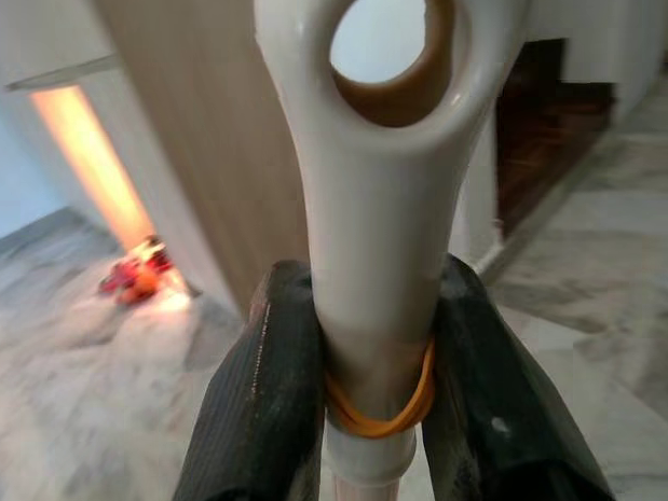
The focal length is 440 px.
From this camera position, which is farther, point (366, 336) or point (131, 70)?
point (131, 70)

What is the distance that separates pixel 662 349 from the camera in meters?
0.91

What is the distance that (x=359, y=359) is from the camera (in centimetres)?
7.1

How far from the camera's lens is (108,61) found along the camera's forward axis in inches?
36.83

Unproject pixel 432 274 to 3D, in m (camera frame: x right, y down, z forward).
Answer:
(0.014, 0.003, 0.065)

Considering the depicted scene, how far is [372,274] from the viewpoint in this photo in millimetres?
62

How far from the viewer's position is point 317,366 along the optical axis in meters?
0.06

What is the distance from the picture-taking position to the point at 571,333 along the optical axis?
0.98m

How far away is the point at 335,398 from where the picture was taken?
0.07 m

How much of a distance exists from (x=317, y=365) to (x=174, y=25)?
994 millimetres

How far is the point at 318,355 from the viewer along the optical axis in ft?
0.21

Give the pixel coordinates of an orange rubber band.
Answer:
(377, 427)

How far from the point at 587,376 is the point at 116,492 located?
1.03m

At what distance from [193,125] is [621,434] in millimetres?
1059

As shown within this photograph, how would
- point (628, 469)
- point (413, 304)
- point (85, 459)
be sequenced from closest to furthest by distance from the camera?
1. point (413, 304)
2. point (628, 469)
3. point (85, 459)

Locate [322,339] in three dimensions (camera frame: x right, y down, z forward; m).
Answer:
(-0.002, 0.014, 0.070)

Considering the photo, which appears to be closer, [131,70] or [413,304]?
[413,304]
